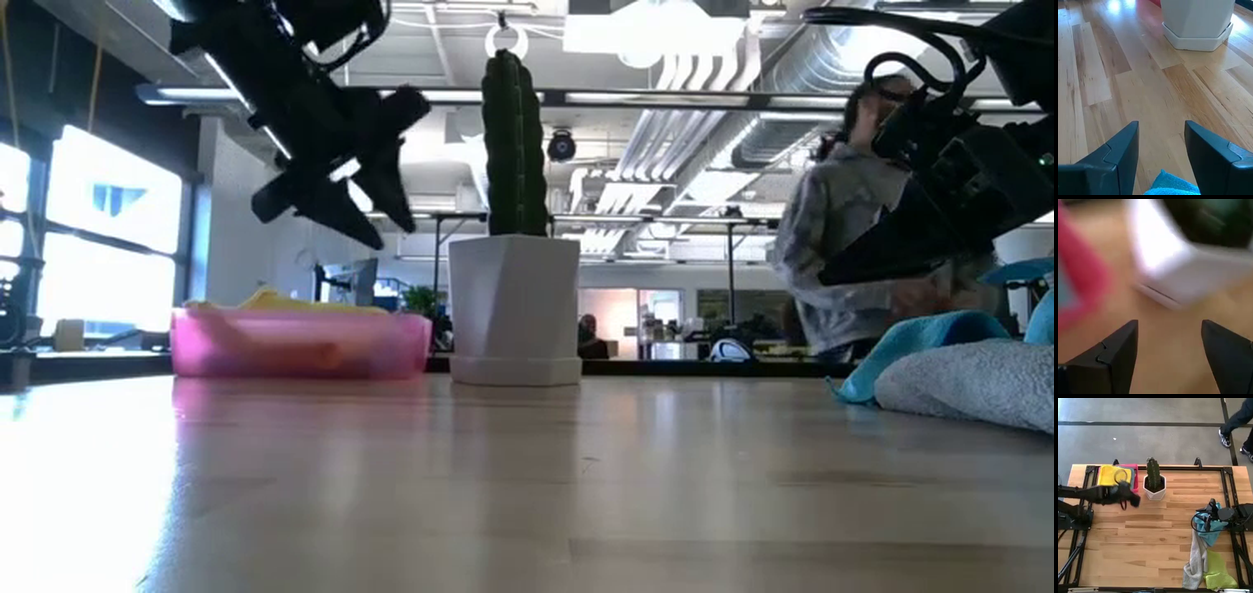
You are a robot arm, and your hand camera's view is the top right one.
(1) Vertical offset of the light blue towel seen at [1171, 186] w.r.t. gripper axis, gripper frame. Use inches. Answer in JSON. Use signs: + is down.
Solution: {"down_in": 2.7}
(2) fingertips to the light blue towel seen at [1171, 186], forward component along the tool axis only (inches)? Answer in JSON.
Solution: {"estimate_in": 0.8}
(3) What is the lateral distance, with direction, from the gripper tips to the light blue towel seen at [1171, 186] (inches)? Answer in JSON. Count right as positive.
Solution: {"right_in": 0.4}
